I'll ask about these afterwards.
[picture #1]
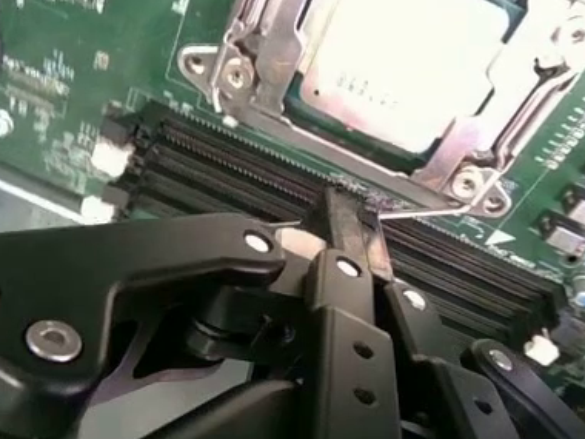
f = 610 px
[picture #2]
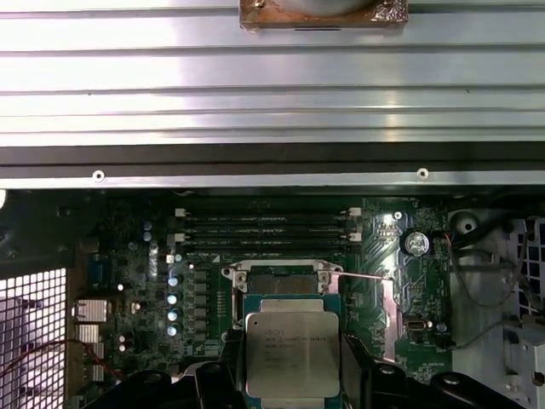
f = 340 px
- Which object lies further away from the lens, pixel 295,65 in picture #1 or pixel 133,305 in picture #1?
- Pixel 295,65 in picture #1
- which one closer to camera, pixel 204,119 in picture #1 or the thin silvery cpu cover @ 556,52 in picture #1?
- The thin silvery cpu cover @ 556,52 in picture #1
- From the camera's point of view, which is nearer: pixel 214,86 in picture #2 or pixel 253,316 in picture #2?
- Pixel 253,316 in picture #2
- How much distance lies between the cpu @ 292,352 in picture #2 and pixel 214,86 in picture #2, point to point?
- 25.7 cm
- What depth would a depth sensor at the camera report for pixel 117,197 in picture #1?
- 18.0 cm
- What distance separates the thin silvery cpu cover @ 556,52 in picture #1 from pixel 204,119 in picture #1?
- 9.5 cm
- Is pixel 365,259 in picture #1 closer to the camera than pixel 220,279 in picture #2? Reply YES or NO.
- YES
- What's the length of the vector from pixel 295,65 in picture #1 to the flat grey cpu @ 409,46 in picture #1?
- 2.9 cm
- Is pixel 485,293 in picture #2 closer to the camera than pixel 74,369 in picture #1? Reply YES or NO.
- NO
